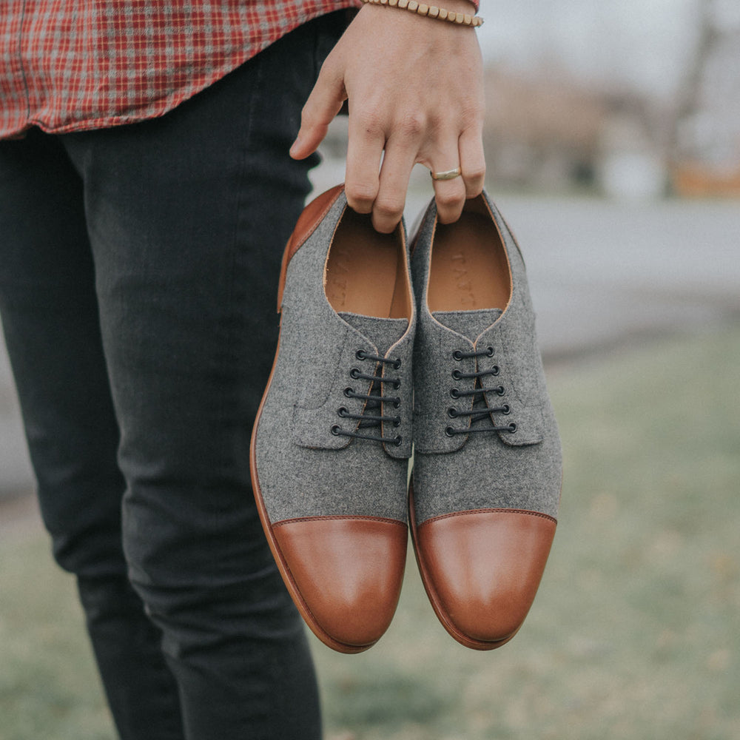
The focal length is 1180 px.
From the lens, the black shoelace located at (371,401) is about 0.734 m away.
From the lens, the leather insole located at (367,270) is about 0.807 m away.
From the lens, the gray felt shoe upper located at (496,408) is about 0.740 m away.
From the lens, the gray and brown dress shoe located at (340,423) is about 0.725 m away.
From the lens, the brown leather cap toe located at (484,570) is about 0.706 m away.
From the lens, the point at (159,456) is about 0.726 m away.
